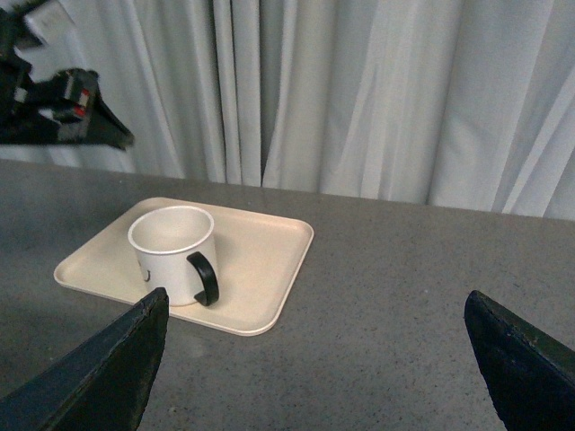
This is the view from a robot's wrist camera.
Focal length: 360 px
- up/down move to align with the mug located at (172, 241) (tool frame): Down 19 centimeters.
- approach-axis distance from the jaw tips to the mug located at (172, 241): 31 centimeters.
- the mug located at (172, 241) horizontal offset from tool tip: Left 16 centimeters.
